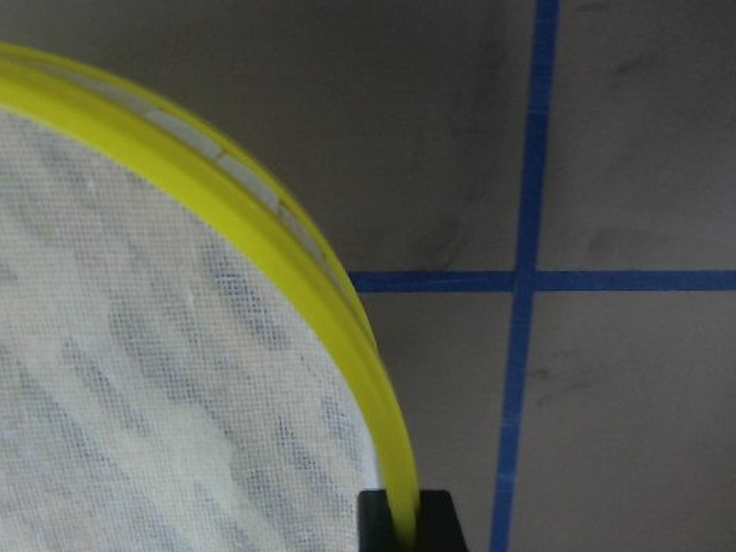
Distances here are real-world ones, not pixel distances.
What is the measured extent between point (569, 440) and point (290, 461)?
20.7cm

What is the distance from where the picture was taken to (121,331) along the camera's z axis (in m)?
0.157

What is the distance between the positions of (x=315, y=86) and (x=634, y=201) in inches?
6.03

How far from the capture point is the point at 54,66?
0.409 feet

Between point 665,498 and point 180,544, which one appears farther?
point 665,498

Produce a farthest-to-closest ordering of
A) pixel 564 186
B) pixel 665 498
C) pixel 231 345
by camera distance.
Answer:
pixel 665 498 > pixel 564 186 > pixel 231 345

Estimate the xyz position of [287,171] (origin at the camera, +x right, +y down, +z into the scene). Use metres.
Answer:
(-0.036, -0.046, 0.292)

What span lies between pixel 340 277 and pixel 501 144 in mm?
171

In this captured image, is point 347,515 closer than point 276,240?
No

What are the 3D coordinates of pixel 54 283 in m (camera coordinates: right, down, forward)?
(-0.073, 0.002, 0.152)

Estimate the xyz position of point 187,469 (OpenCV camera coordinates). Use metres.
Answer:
(-0.047, 0.050, 0.170)

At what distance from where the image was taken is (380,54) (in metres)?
0.282

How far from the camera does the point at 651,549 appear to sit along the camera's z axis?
353 mm

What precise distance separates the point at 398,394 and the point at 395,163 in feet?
0.366

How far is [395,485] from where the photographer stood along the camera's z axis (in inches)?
5.50

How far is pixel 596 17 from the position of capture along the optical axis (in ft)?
0.928

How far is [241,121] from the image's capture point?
286mm

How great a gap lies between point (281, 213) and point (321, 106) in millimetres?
166

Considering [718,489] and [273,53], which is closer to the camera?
[273,53]

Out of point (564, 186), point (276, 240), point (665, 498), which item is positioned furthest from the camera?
point (665, 498)

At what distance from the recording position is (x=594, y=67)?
288 millimetres

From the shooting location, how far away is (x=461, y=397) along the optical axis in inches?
12.75

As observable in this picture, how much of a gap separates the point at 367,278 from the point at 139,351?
0.158 metres
